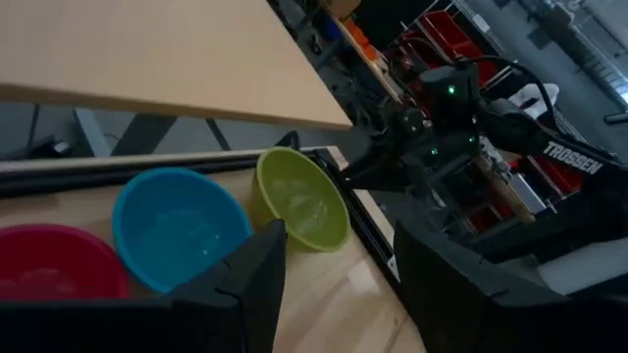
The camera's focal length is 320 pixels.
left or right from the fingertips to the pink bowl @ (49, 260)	Left.
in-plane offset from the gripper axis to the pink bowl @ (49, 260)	22.9 centimetres left and 9.5 centimetres down.
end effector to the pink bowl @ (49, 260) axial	12.2 centimetres.
